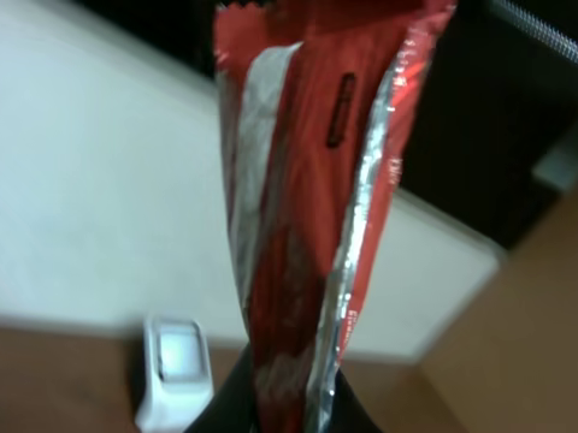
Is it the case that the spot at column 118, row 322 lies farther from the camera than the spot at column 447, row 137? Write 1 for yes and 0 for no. 0
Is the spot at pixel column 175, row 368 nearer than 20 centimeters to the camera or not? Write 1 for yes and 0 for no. 0
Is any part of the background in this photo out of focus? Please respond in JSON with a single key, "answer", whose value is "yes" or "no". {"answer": "yes"}
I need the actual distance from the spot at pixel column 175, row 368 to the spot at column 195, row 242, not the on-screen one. about 16.8 centimeters
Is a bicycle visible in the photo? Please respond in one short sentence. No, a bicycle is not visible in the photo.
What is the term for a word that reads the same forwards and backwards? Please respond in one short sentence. Such a word is called a palindrome.
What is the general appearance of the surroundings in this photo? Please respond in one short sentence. The surroundings are blurred, with a pale area in the middle, brown areas below and a dark area at the upper right.
